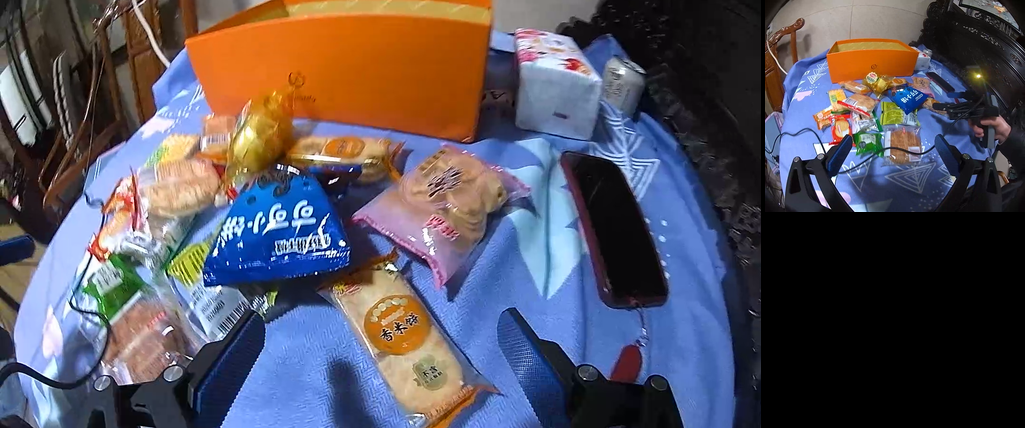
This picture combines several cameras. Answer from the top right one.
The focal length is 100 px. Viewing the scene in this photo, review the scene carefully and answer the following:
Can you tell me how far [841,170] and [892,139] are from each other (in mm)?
127

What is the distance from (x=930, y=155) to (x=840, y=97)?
271 millimetres

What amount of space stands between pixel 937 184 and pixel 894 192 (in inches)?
3.79

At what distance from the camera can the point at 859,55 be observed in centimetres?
27.3

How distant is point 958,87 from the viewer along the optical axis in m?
0.44

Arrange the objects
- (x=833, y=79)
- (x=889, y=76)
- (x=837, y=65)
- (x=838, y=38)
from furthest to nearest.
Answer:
(x=838, y=38) → (x=889, y=76) → (x=833, y=79) → (x=837, y=65)

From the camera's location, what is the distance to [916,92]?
0.910ft

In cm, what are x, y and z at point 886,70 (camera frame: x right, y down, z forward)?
(-2.6, -13.7, 36.0)

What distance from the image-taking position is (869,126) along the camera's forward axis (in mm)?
216

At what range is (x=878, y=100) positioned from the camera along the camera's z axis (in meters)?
0.29

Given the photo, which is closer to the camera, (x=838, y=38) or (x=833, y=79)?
(x=833, y=79)

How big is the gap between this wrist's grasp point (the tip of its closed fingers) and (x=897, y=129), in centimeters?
8.7

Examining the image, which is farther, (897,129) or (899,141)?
(897,129)

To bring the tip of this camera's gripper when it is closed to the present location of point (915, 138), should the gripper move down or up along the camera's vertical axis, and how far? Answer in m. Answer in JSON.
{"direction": "down", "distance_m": 0.031}

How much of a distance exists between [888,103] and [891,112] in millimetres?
41

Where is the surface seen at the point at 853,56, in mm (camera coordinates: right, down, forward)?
(-127, -160, 268)

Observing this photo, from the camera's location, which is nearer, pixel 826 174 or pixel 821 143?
pixel 826 174

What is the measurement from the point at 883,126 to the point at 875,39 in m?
0.44

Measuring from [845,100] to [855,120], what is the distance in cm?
5.3

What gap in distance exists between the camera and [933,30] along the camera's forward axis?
0.49m

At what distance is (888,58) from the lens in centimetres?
32.0

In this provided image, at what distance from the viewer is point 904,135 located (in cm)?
20.5

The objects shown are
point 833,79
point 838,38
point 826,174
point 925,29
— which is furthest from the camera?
point 925,29

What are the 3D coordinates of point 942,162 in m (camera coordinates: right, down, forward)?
(0.112, 0.125, 0.185)

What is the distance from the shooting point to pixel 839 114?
220 mm

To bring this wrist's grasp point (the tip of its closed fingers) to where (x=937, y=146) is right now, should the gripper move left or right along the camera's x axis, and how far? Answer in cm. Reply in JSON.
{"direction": "right", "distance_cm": 4.9}

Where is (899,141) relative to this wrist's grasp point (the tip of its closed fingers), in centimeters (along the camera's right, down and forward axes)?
(1.3, 3.3, 6.4)
